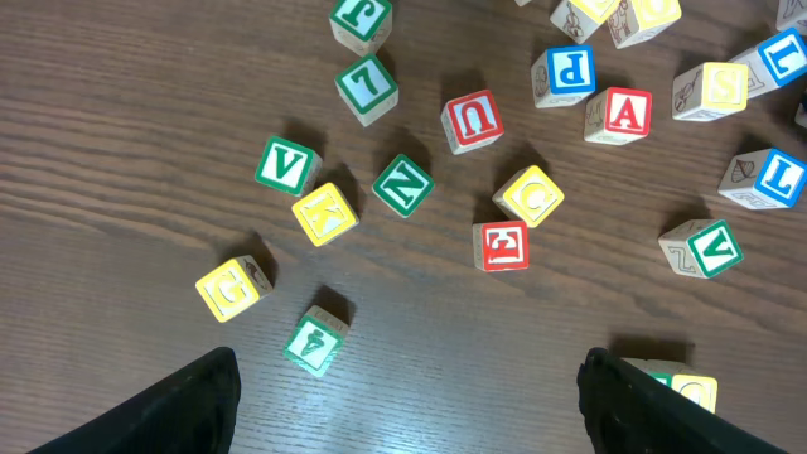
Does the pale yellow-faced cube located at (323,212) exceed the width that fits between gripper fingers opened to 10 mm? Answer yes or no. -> yes
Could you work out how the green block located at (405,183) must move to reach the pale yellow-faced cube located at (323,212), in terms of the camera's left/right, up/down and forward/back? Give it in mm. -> 51 mm left, 18 mm down and 2 mm back
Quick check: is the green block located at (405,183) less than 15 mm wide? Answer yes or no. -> no
